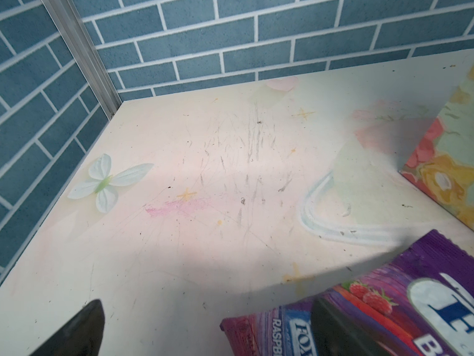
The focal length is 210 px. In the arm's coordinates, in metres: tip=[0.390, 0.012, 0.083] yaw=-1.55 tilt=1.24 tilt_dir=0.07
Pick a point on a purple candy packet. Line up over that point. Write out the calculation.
Purple candy packet: at (431, 304)
Spot straight below the gripper: (223, 333)
Error right in the image ≈ 0.130 m
Error up in the image ≈ 0.008 m
Image right, in the arm's axes = (cos(yaw), sin(yaw)) = (cos(-1.55), sin(-1.55)) = (0.021, -1.000)
Image up, in the arm's axes = (-sin(yaw), cos(yaw)) = (1.000, 0.021)
Move = error right * image right + error up * image up = 0.130 * (0.021, -1.000) + 0.008 * (1.000, 0.021) = (0.011, -0.130) m
Goal = tip + move = (0.390, 0.012) + (0.011, -0.130) = (0.401, -0.118) m
Length of the move = sqrt(0.011^2 + (-0.130)^2) = 0.130 m
Already lined up (within 0.02 m)? 0.130 >= 0.02, so no
